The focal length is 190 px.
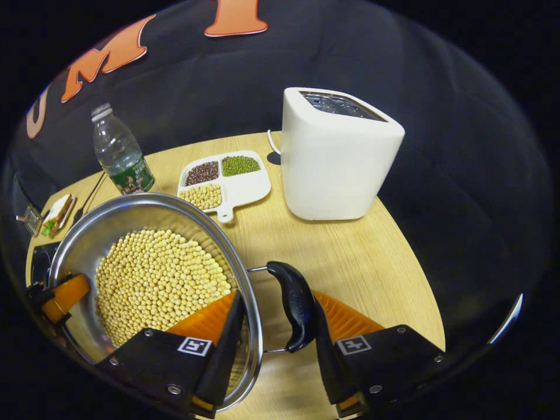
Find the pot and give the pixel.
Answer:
(90, 239)

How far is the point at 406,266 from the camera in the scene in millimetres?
204

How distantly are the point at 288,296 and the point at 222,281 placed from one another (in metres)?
0.086

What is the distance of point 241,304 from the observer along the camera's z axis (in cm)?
11.3

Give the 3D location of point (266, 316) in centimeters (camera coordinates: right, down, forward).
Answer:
(-1.2, 12.2, 16.7)

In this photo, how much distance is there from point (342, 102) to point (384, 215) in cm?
20.9

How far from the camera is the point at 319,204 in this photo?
0.739 feet

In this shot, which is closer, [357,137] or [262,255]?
[357,137]

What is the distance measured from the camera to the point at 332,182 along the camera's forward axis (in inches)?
7.81

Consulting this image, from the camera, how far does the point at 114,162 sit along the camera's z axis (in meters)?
0.171

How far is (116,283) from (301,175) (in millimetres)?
268

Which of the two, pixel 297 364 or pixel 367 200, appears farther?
pixel 367 200

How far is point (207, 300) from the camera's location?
15.8cm

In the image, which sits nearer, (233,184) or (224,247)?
(224,247)

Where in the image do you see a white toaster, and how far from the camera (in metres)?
(335,154), 0.170 metres

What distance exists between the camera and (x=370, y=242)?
23.1 cm

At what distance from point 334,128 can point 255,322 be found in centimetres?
17.6

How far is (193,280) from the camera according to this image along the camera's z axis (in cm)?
17.6

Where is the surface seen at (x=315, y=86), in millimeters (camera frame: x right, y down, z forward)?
(110, -414, 450)
